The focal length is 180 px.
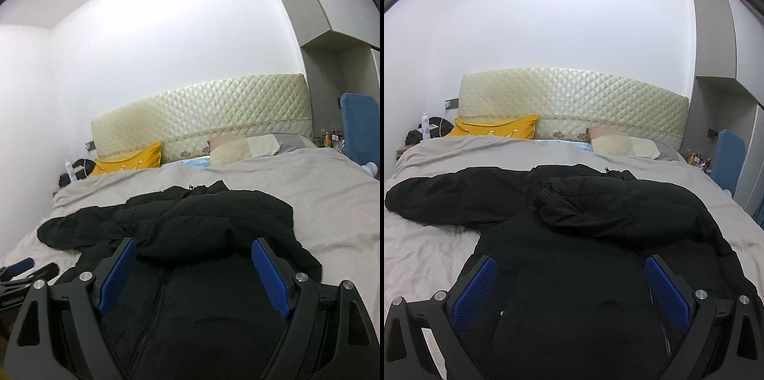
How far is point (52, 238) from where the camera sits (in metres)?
0.53

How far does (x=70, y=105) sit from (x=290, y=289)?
2.01m

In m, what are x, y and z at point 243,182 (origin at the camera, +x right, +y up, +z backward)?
(0.206, 0.028, -0.672)

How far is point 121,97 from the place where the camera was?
127.4 cm

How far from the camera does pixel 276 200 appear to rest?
362 millimetres

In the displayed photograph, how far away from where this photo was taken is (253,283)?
0.816 feet

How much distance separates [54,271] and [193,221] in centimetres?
24.2

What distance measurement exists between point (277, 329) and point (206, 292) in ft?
0.42

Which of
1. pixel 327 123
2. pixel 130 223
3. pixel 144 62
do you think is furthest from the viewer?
pixel 144 62

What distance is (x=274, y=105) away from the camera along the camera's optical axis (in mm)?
1035

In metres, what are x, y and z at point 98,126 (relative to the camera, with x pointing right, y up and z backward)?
(-0.780, 0.538, -1.327)

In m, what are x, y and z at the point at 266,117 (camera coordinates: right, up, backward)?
(0.522, 0.503, -1.079)

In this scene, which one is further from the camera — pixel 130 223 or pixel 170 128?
pixel 170 128

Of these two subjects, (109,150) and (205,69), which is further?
(109,150)

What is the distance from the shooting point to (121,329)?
0.20 m

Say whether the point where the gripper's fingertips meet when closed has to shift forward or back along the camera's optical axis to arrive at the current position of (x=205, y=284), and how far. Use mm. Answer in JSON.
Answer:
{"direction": "forward", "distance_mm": 139}

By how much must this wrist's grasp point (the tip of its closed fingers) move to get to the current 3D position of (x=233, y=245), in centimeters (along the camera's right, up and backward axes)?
(7.0, -5.8, -16.4)

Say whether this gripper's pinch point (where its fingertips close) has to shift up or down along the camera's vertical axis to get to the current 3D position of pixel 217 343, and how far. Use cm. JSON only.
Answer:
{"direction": "down", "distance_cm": 16.2}

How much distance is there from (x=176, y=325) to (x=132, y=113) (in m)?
1.37

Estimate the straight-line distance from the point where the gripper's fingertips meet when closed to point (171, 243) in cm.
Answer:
19.8

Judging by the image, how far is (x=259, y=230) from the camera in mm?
284

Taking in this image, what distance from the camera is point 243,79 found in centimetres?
101.5

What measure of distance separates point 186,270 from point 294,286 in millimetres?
268

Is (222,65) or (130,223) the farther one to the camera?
(222,65)

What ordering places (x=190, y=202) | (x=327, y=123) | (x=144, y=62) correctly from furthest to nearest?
(x=144, y=62) → (x=327, y=123) → (x=190, y=202)

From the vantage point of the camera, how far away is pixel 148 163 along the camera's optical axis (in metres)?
1.14

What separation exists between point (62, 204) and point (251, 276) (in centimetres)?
109.0
